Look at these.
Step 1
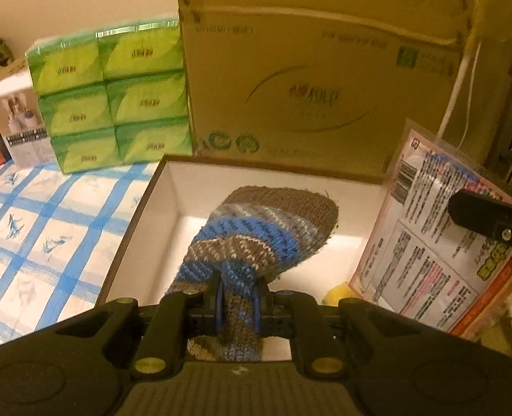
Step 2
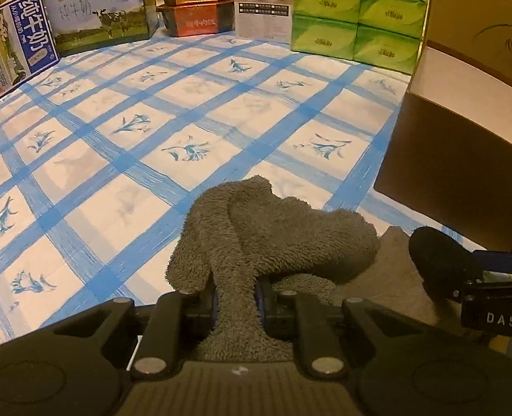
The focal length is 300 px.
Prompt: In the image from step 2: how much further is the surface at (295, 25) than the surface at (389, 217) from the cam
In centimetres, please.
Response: about 24 cm

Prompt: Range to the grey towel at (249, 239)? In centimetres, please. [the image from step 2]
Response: about 16 cm

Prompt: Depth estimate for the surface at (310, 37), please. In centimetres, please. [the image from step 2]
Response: about 53 cm

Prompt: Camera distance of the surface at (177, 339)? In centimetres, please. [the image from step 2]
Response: about 7 cm

